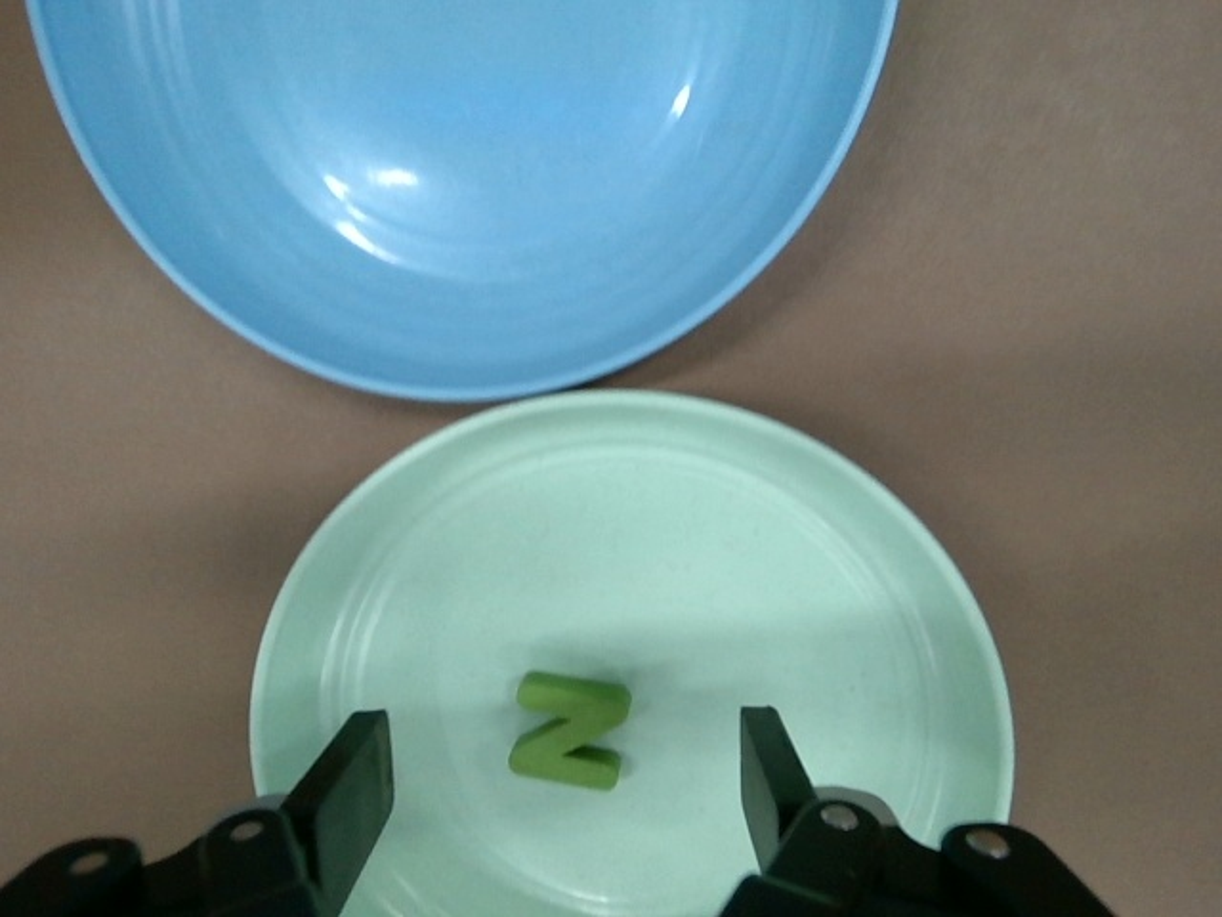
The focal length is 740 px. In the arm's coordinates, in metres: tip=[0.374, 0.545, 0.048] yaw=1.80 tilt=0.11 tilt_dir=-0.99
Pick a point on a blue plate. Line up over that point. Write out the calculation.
Blue plate: pixel (478, 199)
Spot straight below the gripper: (592, 645)
Error right in the picture ≈ -0.029 m
Error up in the picture ≈ 0.123 m
Picture right, in the arm's axes = (cos(yaw), sin(yaw)) = (cos(1.80), sin(1.80)) = (-0.227, 0.974)
Picture up, in the arm's axes = (-sin(yaw), cos(yaw)) = (-0.974, -0.227)
Move = error right · picture right + error up · picture up = -0.029 · (-0.227, 0.974) + 0.123 · (-0.974, -0.227) = (-0.113, -0.056) m
Goal = tip + move = (0.374, 0.545) + (-0.113, -0.056) = (0.261, 0.489) m
Distance to move = √((-0.113)² + (-0.056)²) = 0.126 m
Lined up before the move (within 0.02 m)? 0.126 ≥ 0.02, so no
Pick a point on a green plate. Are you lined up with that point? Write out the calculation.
Green plate: pixel (676, 549)
Spot straight below the gripper: (592, 645)
Error right in the picture ≈ 0.023 m
Error up in the picture ≈ 0.029 m
Picture right, in the arm's axes = (cos(yaw), sin(yaw)) = (cos(1.80), sin(1.80)) = (-0.227, 0.974)
Picture up, in the arm's axes = (-sin(yaw), cos(yaw)) = (-0.974, -0.227)
Move = error right · picture right + error up · picture up = 0.023 · (-0.227, 0.974) + 0.029 · (-0.974, -0.227) = (-0.033, 0.016) m
Goal = tip + move = (0.374, 0.545) + (-0.033, 0.016) = (0.341, 0.561) m
Distance to move = √((-0.033)² + 0.016²) = 0.037 m
Lined up (within 0.02 m)? 0.037 ≥ 0.02, so no
